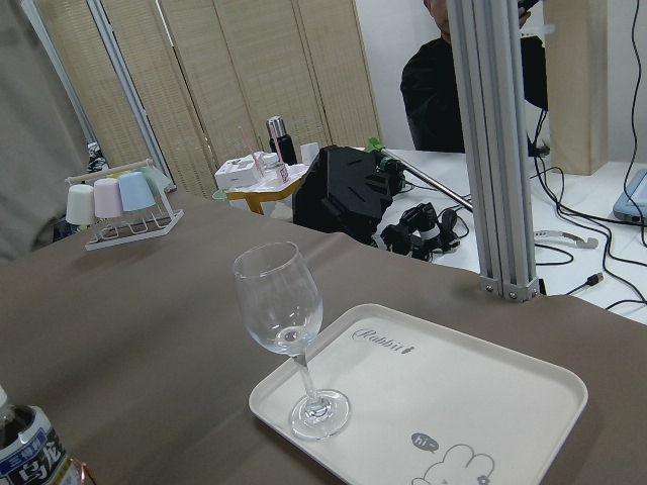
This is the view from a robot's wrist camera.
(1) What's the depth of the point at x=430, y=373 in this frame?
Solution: Approximately 51.7 cm.
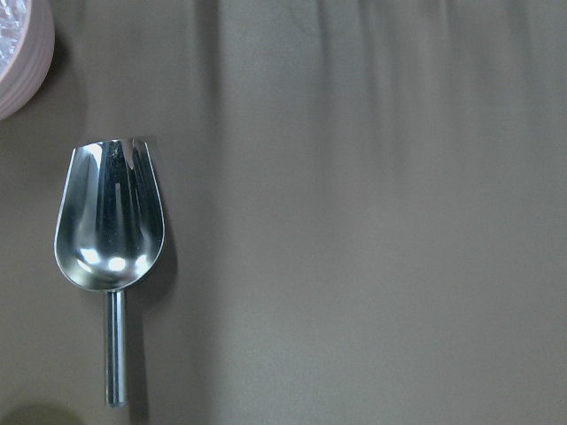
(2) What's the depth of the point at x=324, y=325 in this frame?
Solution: Approximately 39.2 cm.
